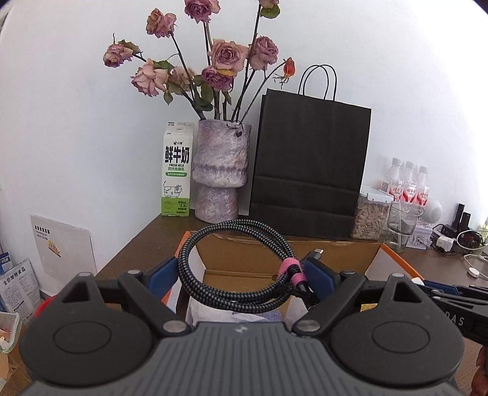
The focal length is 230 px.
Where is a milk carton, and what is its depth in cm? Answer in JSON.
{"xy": [177, 170], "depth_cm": 52.7}
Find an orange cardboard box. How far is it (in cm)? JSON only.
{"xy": [346, 257], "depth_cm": 34.6}
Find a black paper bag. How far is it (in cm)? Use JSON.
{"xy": [308, 164], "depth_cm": 49.2}
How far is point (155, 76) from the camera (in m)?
0.342
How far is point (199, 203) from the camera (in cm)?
55.2
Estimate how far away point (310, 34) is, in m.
0.485
